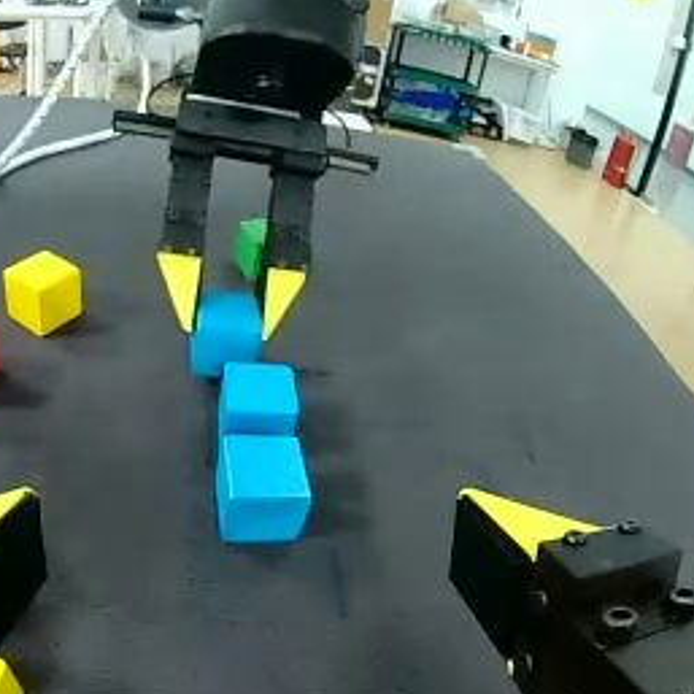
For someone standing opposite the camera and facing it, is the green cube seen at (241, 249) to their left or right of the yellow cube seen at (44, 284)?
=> left
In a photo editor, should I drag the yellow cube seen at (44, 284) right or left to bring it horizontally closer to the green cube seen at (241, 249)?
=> right
